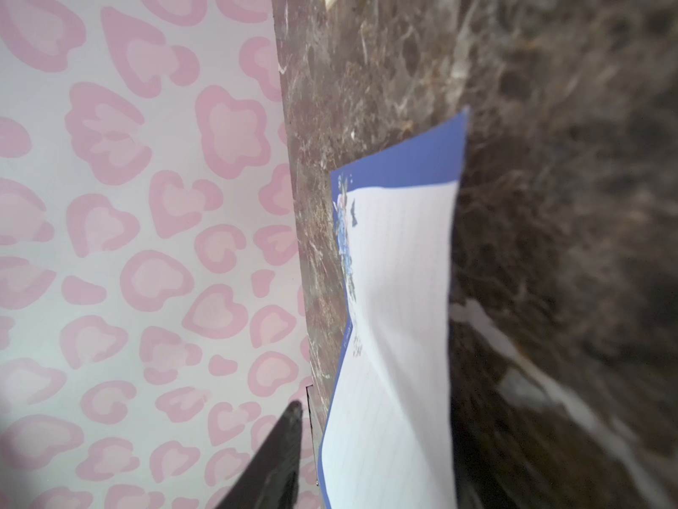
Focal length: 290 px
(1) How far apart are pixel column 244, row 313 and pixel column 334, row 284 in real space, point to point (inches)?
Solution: approx. 9.4 inches
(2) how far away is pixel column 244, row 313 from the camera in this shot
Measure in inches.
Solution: approx. 15.6 inches
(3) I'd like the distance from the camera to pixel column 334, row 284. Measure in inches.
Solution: approx. 7.9 inches
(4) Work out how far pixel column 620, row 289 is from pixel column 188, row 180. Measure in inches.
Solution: approx. 14.6 inches
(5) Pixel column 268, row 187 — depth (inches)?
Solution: approx. 14.2 inches
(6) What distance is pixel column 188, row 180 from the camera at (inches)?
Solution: approx. 13.2 inches
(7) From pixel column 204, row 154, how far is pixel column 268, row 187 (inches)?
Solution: approx. 2.9 inches
